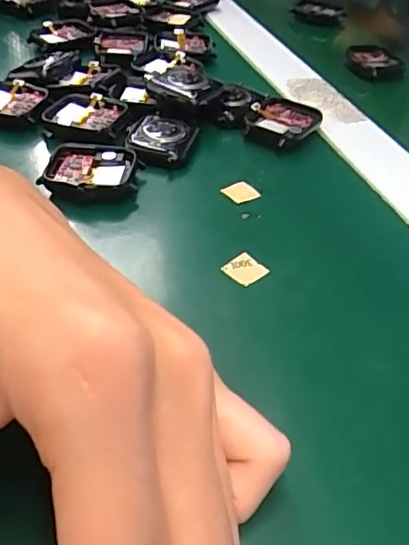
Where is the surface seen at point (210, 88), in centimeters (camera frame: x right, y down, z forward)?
(0.4, -10.8, 31.7)

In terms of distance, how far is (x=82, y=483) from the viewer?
9.8 centimetres

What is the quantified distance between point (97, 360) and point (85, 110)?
0.810ft

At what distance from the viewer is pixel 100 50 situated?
15.20 inches

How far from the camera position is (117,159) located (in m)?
0.28

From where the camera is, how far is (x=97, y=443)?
99 mm

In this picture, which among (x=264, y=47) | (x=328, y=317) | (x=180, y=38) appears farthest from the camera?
(x=264, y=47)

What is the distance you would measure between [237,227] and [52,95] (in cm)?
15.9

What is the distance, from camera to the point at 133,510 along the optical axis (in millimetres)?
98

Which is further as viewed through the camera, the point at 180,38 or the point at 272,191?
the point at 180,38

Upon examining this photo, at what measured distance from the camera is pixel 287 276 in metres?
0.23

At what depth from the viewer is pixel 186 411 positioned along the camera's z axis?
0.391 feet

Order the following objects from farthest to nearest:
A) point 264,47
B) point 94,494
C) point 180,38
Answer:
1. point 264,47
2. point 180,38
3. point 94,494

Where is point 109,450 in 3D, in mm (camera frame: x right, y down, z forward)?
(-17, 33, 99)

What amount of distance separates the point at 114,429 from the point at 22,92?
283mm

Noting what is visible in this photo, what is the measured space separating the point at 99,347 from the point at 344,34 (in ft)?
1.58

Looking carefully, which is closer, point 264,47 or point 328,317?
point 328,317

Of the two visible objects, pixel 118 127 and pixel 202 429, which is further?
pixel 118 127

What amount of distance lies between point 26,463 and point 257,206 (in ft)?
0.53

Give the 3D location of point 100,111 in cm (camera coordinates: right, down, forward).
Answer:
(-6.1, -9.5, 31.8)

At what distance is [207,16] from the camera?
0.47m

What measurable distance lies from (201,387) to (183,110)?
0.23 meters

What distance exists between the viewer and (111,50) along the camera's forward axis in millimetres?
391
